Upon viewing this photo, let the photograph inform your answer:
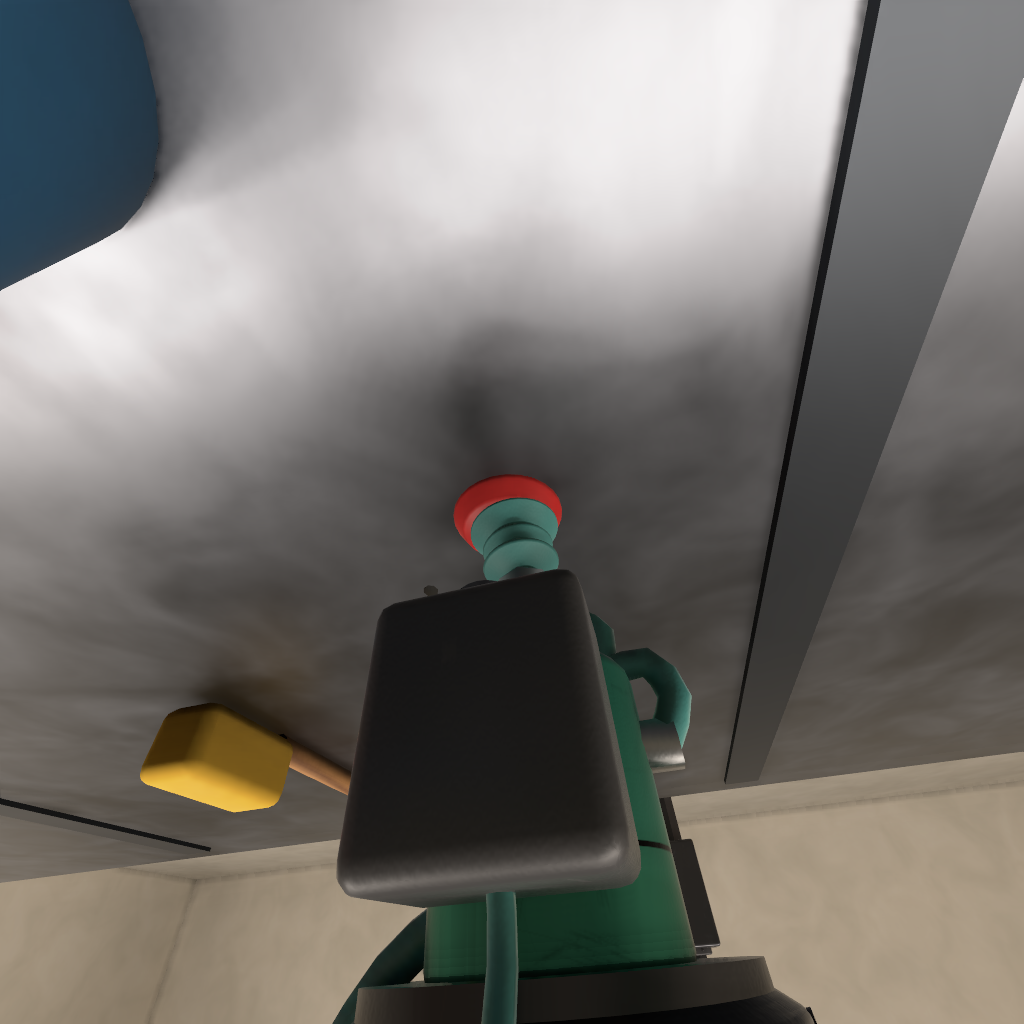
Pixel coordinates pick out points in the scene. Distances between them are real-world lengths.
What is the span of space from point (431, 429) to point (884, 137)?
0.098 metres

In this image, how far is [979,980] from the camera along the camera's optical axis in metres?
3.258

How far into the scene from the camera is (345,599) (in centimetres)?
16.1

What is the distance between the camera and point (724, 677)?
0.223 metres

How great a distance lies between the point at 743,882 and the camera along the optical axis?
12.890 ft

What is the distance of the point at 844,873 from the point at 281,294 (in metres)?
5.553

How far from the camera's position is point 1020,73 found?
70 millimetres

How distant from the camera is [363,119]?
0.237 feet

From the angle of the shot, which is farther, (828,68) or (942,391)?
(942,391)

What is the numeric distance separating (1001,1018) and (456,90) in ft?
18.819

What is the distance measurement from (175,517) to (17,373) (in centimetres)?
4.6

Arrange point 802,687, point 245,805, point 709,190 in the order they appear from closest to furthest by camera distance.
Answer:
1. point 709,190
2. point 245,805
3. point 802,687

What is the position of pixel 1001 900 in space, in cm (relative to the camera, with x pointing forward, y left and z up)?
(347.8, -371.0, -294.4)

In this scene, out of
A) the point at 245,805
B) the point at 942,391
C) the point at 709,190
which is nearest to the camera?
the point at 709,190

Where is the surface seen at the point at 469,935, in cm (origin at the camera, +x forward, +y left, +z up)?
(5.9, 0.5, -5.4)

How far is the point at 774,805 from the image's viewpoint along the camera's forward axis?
4064 mm

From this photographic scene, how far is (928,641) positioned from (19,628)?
0.367 meters

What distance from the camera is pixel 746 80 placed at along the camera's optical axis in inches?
2.80

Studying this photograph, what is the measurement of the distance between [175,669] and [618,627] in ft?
0.600

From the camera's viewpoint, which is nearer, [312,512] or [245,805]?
[312,512]

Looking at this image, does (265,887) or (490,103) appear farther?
(265,887)

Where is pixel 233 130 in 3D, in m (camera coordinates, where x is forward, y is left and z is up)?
(0.072, 0.044, 0.060)

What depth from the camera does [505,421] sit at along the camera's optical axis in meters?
0.113
